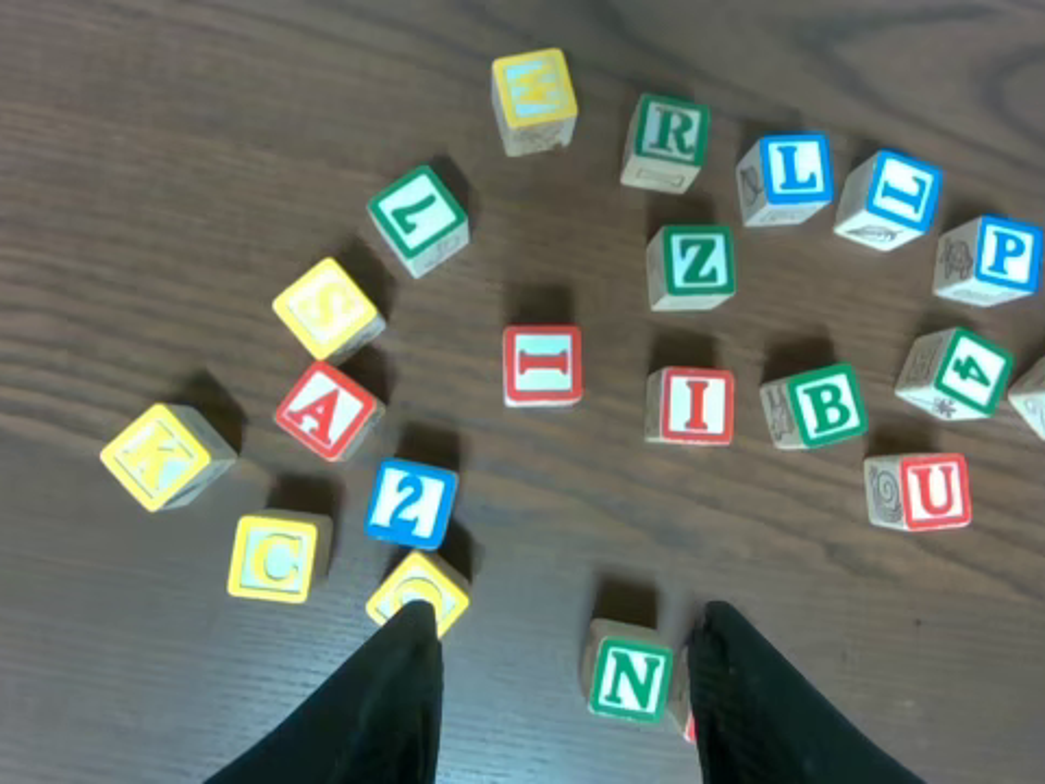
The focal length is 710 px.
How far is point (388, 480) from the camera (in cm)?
27.3
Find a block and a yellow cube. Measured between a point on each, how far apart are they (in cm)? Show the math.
Block: at (166, 456), depth ≈ 26.4 cm
Yellow cube: at (427, 580), depth ≈ 27.0 cm
Offset across the image ≈ 10.8 cm
Depth offset = 27.0 - 26.4 = 0.6 cm
Straight-line distance = sqrt(offset across the image^2 + depth offset^2) = sqrt(10.8^2 + 0.6^2) = 10.8 cm
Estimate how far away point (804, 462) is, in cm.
32.1
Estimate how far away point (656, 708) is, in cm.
27.1
